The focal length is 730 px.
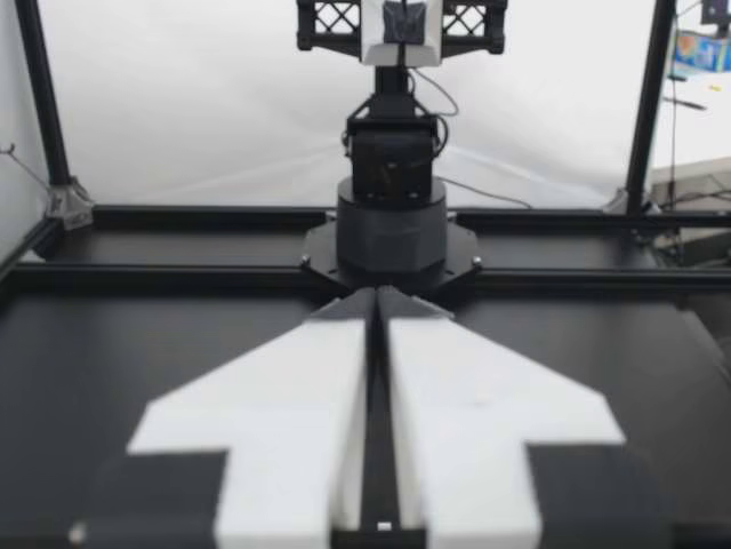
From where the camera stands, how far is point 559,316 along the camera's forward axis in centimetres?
71.4

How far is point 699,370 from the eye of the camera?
63.4cm

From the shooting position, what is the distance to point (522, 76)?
3.124ft

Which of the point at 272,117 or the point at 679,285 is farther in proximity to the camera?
the point at 272,117

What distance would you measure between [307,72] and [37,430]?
604mm

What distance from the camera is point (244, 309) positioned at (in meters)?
0.721

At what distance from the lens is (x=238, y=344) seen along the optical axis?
66.4cm

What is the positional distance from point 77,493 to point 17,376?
0.565ft

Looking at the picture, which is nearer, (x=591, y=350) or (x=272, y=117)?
(x=591, y=350)

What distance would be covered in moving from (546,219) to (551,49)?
22.2 centimetres

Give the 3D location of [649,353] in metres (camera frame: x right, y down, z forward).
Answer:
(0.235, 0.075, 0.655)

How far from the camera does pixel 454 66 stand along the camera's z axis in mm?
963

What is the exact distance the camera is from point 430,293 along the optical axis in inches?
27.17

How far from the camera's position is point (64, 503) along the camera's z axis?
0.491m

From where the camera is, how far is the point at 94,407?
0.584 meters

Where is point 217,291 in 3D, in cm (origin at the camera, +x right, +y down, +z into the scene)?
(-17.6, 2.1, 75.5)

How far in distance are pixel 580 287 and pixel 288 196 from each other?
475 mm

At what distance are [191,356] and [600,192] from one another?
609mm

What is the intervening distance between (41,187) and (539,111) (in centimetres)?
63.6

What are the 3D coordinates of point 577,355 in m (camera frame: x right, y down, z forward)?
(0.169, 0.076, 0.653)

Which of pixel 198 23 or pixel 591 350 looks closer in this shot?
pixel 591 350
